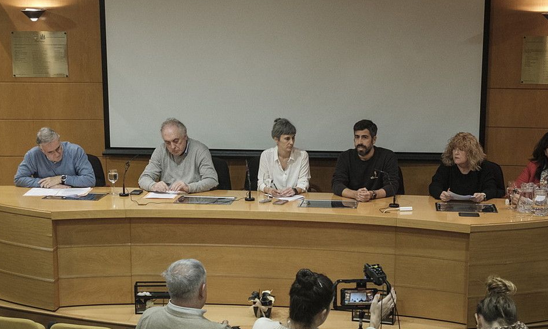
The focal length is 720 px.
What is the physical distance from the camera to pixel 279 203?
489cm

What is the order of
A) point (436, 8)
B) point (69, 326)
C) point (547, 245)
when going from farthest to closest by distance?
point (436, 8)
point (547, 245)
point (69, 326)

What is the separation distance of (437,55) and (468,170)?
1.57m

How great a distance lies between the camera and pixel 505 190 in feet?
18.1

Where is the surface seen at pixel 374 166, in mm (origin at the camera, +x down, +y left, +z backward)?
(18, -766, -5427)

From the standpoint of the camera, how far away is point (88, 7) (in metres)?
6.62

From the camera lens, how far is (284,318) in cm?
448

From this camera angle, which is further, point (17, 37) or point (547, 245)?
point (17, 37)

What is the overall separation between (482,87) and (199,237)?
3047 mm

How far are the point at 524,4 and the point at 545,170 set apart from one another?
1.85 m

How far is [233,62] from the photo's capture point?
655 centimetres

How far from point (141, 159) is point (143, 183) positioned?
4.55 ft

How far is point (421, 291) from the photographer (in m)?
4.52

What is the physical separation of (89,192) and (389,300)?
9.39 feet

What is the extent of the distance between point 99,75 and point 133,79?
323 mm

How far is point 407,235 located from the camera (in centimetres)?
450

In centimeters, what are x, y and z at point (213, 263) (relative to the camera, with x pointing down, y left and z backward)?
(66, 40, -478)

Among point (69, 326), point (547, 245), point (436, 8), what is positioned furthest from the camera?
point (436, 8)

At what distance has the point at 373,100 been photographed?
646 centimetres

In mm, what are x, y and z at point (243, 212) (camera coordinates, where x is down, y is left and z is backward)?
(309, 195, -4652)

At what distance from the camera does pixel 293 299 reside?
2669 mm

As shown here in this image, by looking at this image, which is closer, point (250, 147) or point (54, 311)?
point (54, 311)

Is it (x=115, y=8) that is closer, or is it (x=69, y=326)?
(x=69, y=326)
